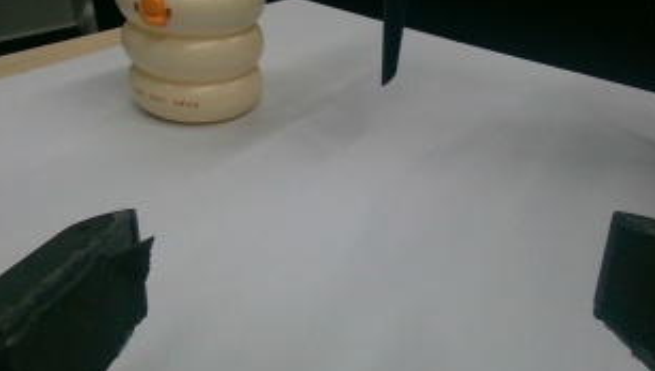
the spot at pixel (589, 154)/the spot at pixel (400, 188) closer to camera: spot at pixel (400, 188)
distance camera to the spot at pixel (158, 216) (cm): 26
the spot at pixel (197, 146) camera distance (cm): 32
